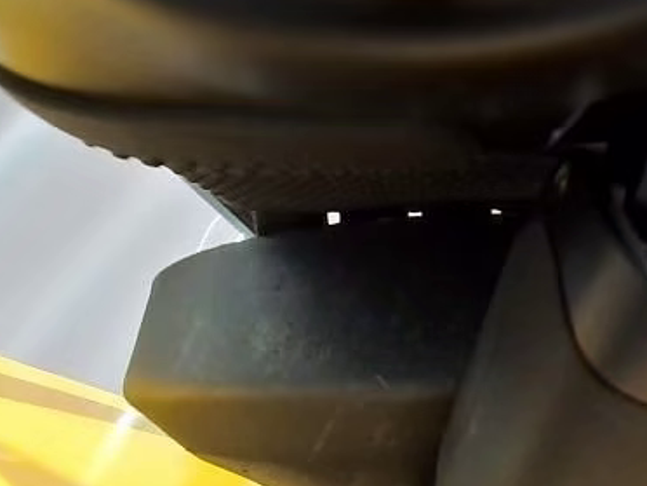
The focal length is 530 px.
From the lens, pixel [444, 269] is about 8 cm away.
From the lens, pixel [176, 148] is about 7 cm away.
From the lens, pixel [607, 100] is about 5 cm away.
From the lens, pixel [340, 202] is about 8 cm away.
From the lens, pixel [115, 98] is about 7 cm away.
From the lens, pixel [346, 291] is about 9 cm away.
